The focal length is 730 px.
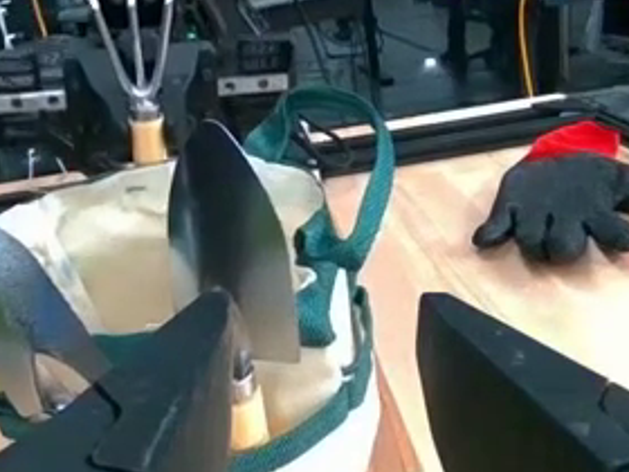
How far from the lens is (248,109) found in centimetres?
43.8

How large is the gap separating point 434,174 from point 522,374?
0.70m

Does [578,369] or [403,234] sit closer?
[578,369]

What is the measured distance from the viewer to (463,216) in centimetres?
64.7

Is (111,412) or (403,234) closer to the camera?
(111,412)

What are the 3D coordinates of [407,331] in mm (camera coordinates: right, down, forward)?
(60, 61, 482)

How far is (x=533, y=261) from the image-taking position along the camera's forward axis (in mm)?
552

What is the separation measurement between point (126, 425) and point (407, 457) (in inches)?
12.72

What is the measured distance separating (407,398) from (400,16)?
3.47 m

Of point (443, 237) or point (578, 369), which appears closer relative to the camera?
point (578, 369)

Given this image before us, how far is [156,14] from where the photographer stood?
1.339ft

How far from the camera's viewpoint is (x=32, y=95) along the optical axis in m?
0.39

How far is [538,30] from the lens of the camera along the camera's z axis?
3024mm

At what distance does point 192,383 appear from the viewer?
76mm

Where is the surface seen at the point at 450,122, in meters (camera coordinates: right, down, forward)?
(0.161, -0.136, 0.877)

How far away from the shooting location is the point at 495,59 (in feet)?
11.80

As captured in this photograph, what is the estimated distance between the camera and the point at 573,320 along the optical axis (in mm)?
470

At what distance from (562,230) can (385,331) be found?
172 millimetres

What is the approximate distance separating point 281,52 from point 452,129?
0.46 metres

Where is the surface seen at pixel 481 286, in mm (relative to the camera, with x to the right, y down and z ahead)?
(118, 35, 529)

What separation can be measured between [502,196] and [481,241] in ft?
0.25
